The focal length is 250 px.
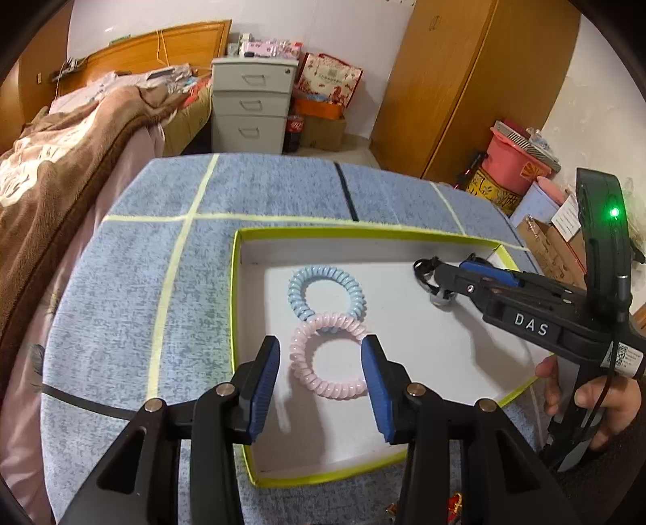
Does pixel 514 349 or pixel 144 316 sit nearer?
pixel 144 316

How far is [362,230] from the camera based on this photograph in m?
0.183

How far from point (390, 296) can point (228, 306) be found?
120 mm

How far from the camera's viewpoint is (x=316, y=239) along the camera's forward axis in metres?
0.178

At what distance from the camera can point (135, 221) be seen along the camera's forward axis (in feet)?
0.591

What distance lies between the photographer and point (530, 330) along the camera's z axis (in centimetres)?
8.9

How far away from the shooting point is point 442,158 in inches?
35.02

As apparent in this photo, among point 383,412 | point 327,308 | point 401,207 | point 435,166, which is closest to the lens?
point 383,412

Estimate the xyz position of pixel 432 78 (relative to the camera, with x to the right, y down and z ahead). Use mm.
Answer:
(514, -909, 769)

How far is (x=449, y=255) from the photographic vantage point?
8.74 inches

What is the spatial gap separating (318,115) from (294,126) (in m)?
0.169

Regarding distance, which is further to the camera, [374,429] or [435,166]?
[435,166]

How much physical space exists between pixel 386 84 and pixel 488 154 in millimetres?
906

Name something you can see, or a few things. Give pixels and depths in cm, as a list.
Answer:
- tray (236, 291): 13.6 cm

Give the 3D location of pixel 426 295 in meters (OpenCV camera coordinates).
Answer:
(0.091, 0.014, 0.197)

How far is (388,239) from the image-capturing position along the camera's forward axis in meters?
0.195

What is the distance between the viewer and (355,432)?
0.402 feet

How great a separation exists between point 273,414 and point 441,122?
43.73 inches
